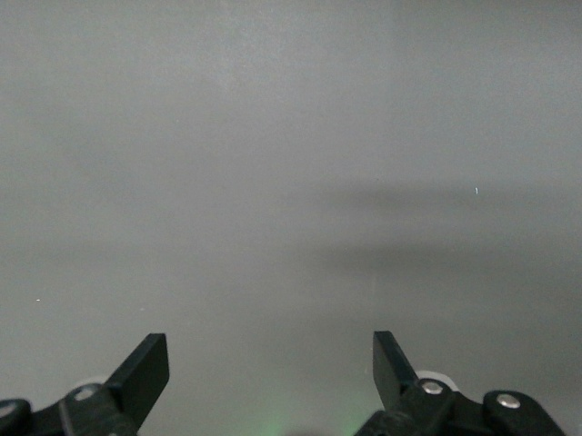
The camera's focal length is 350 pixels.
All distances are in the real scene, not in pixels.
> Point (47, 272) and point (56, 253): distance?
4.3cm.
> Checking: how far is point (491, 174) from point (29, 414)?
51.5cm.
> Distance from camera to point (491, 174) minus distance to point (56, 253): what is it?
-10.1cm.
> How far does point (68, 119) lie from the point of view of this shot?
49.9cm.
